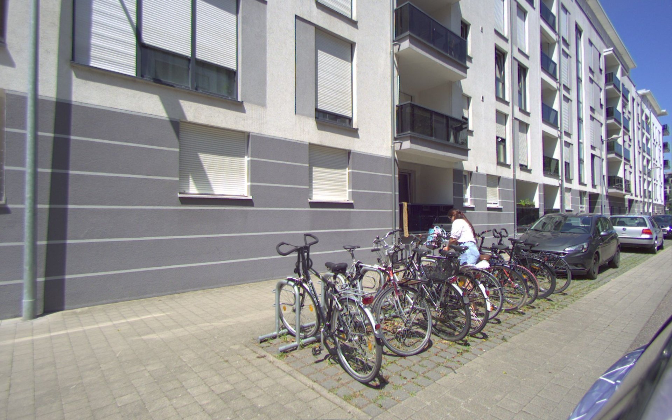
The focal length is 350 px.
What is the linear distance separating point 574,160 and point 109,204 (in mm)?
25748

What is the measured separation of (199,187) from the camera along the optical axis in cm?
664

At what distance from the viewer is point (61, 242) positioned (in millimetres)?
5108

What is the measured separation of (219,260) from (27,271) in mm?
2813

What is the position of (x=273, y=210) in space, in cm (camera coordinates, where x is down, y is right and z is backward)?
(10, -125, -753)

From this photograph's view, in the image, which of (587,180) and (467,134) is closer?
(467,134)

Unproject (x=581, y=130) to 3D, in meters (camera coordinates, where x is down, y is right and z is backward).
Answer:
(-5.02, 17.32, -24.03)

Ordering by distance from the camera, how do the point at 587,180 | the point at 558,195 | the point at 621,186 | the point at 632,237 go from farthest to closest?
the point at 621,186, the point at 587,180, the point at 558,195, the point at 632,237

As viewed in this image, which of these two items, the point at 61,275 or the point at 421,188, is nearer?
the point at 61,275

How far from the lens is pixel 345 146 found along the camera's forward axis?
9050 millimetres

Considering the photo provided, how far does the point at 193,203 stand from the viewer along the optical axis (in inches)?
252

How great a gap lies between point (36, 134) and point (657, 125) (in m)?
70.1

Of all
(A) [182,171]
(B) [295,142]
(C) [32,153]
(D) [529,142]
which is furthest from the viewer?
(D) [529,142]

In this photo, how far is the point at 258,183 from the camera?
7302 mm

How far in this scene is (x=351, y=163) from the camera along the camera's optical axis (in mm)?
9160

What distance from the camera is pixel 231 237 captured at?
6.86 meters

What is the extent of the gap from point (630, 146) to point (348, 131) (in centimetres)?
4031

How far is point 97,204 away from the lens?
5426mm

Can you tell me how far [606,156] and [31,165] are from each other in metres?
35.8

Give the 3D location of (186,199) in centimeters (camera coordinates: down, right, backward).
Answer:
(-11, -263, -631)

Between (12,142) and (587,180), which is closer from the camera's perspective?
(12,142)

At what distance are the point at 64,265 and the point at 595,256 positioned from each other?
10023 millimetres

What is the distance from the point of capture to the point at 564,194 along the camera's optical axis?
68.4ft
